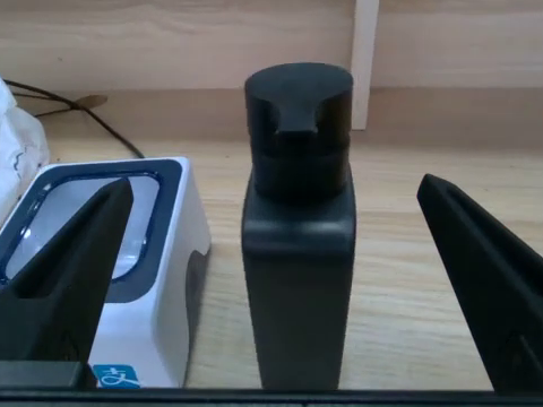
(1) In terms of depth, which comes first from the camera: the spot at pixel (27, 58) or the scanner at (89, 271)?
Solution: The scanner at (89, 271)
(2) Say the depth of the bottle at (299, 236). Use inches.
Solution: Around 4.3 in
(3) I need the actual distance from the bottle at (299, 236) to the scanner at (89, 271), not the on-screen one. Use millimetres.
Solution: Around 57 mm
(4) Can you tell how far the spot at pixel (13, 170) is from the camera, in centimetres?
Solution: Around 27.7 cm
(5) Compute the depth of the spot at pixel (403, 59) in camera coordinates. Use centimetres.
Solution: Around 40.3 cm
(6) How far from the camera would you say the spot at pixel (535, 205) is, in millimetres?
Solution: Around 266 mm
